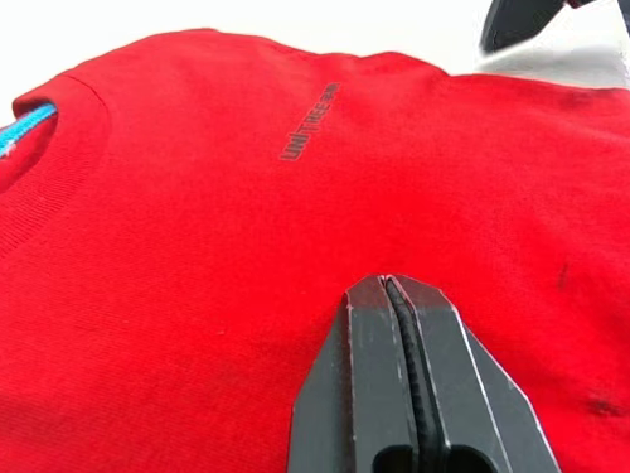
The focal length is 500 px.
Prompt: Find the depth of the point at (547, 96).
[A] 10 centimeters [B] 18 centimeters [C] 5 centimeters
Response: B

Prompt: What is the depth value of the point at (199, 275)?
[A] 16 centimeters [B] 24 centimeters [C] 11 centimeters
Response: C

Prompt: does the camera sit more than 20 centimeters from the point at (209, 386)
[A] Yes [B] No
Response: B

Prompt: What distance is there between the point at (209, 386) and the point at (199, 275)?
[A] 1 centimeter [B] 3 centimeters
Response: B

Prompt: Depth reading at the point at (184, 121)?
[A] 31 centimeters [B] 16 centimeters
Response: B

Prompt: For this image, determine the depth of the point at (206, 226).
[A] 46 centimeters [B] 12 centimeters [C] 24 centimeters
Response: B

